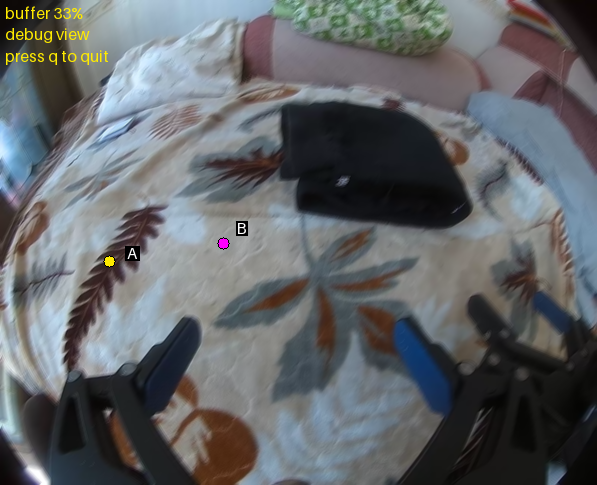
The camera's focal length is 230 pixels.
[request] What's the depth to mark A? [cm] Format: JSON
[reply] {"value_cm": 17.1}
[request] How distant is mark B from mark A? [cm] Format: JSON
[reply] {"value_cm": 12.5}
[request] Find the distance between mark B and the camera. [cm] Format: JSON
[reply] {"value_cm": 19.3}
